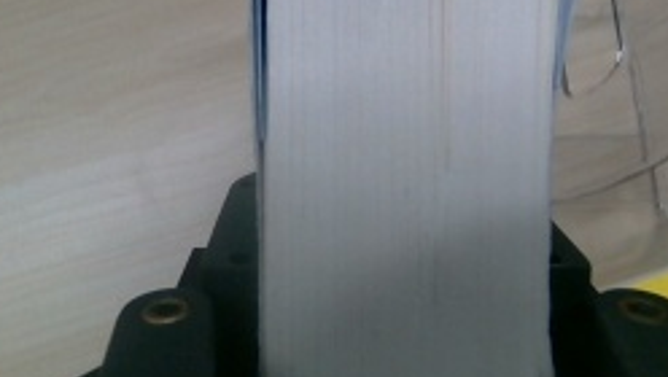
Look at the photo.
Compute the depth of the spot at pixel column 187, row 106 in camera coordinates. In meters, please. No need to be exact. 0.33m.
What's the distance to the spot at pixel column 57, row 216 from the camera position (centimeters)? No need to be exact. 31cm.
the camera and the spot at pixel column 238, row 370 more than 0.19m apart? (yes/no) No.
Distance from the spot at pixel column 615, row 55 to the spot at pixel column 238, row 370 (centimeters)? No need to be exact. 37cm.
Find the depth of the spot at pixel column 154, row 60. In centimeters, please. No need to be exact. 33cm.
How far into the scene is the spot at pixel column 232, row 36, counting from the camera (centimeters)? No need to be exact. 34cm.
